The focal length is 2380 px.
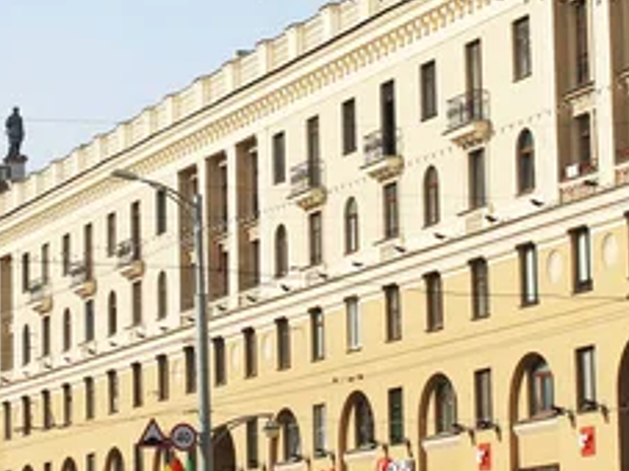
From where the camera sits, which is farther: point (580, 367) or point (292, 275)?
point (292, 275)

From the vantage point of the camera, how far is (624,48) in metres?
57.8

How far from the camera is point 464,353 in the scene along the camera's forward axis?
214 ft

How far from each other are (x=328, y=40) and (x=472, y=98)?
31.2 feet

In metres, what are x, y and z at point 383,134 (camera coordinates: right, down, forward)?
(2.03, -2.96, 69.59)

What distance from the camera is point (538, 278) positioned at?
6157cm

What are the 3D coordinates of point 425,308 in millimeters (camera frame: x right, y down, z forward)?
(3144, 2082, 67615)

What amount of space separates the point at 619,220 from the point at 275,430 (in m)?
22.1

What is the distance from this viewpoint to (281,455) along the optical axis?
77.1m

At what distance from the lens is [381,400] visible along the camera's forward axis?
6985cm

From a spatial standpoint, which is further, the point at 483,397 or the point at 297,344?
the point at 297,344

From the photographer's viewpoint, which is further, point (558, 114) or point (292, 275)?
point (292, 275)

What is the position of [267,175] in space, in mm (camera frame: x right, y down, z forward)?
(-1541, -1950, 77913)

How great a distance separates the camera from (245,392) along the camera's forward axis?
79912mm

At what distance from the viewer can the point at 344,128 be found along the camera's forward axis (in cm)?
7252

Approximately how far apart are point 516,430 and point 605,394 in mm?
4925

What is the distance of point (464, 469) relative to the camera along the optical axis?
6475 centimetres

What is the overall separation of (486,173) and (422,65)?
5.02 meters

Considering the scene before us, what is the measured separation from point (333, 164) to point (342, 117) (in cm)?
152

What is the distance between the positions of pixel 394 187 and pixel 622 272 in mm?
12913

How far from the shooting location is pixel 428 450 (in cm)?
6700
